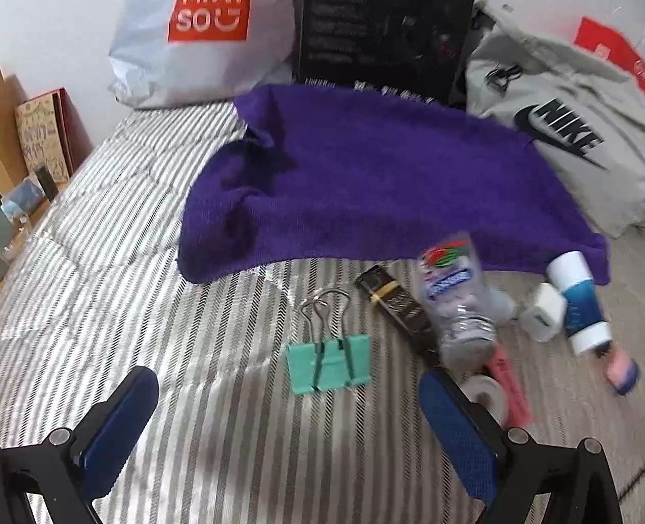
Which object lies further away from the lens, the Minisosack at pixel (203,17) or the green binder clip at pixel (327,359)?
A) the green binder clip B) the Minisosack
B
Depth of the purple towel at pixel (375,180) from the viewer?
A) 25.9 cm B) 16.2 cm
A
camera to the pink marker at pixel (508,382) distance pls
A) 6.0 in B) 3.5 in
A
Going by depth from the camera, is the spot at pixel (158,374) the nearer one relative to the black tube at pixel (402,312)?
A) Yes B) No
A
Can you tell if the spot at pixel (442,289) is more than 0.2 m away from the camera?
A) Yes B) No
B
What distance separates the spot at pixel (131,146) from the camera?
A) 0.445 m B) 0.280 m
B
